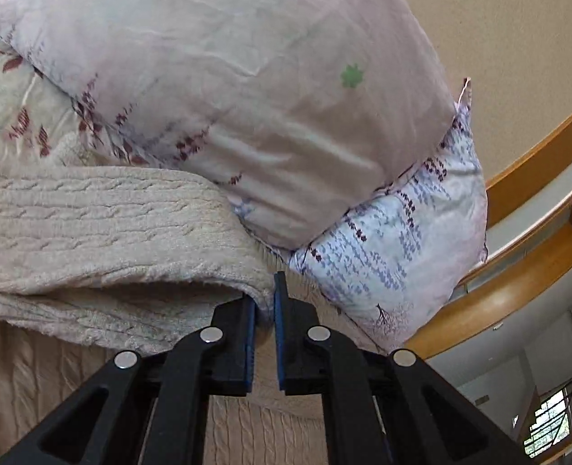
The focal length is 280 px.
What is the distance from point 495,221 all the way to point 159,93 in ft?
2.55

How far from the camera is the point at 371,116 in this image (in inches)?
9.78

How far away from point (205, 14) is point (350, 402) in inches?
8.65

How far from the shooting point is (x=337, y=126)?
24.3cm

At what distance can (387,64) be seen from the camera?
0.21 m

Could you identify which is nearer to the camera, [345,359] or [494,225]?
[345,359]

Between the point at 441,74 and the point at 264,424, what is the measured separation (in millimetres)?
419

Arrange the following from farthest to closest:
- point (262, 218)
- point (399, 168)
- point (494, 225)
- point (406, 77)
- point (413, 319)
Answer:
point (494, 225) → point (413, 319) → point (399, 168) → point (262, 218) → point (406, 77)

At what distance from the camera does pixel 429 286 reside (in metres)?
0.46

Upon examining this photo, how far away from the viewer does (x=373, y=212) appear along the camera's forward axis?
1.249 ft

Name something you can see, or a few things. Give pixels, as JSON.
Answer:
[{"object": "wall", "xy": [515, 8]}, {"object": "sweater", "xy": [86, 212]}]

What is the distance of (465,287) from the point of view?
1.54 metres

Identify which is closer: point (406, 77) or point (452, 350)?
point (406, 77)

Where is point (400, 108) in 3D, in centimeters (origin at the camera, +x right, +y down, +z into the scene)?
(12.4, -12.8, 25.6)

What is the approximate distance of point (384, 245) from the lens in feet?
1.28

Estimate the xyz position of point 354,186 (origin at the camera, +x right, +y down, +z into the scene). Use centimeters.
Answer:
(8.4, -5.5, 33.0)

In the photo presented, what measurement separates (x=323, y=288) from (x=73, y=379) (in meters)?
0.34

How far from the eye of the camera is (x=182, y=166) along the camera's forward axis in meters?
0.24
